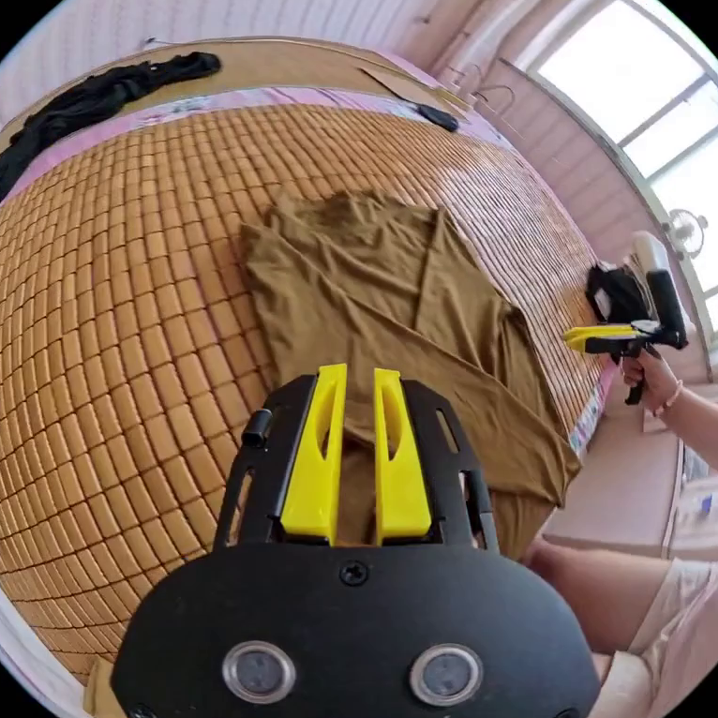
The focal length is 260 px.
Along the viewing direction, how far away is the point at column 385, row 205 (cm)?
About 31.8 cm
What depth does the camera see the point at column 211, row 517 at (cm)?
About 15.7 cm
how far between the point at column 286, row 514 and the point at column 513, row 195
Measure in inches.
About 30.2 in
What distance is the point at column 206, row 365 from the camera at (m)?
About 0.192 m
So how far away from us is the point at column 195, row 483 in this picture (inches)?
About 6.3 in
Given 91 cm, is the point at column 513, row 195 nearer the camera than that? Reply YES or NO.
YES
